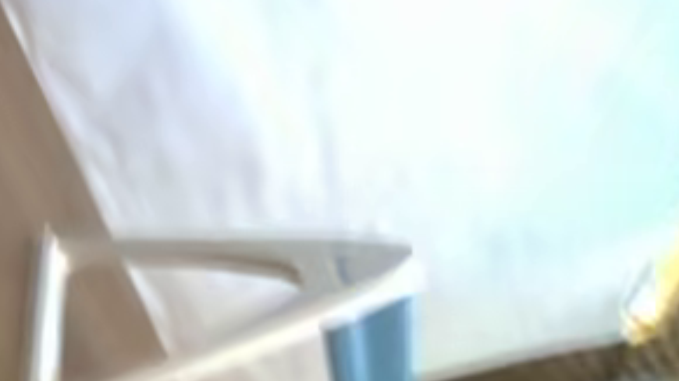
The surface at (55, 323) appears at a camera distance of 53 cm.
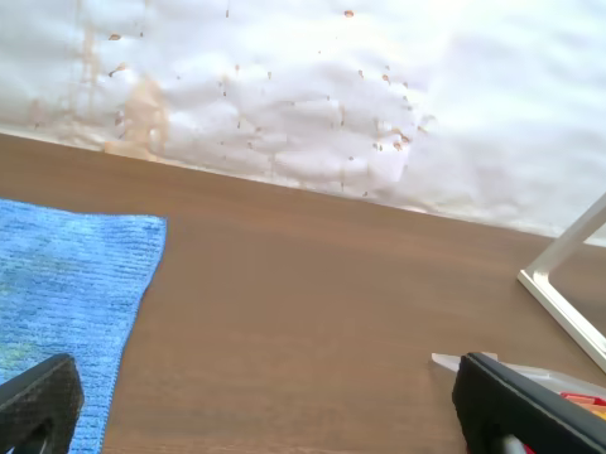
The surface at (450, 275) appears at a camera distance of 52 cm.
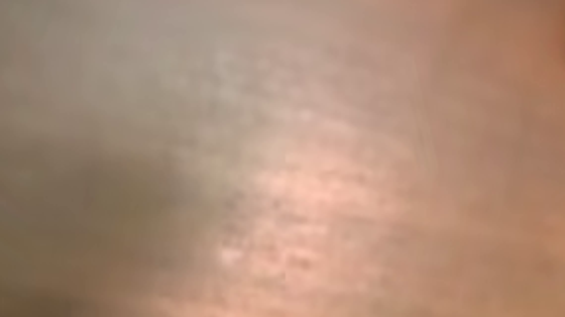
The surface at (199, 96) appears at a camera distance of 29 cm.
